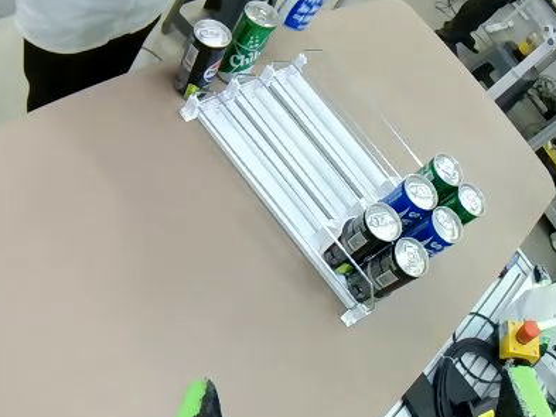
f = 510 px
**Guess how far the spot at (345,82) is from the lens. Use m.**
Somewhere near 0.89 meters.

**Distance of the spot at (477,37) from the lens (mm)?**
The camera is 3036 millimeters from the spot at (477,37).

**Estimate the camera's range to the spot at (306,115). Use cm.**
Its depth is about 80 centimeters.

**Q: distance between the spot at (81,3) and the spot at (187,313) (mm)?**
~574 millimeters

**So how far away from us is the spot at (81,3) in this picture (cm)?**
80 centimeters, roughly.

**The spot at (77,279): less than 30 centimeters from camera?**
no

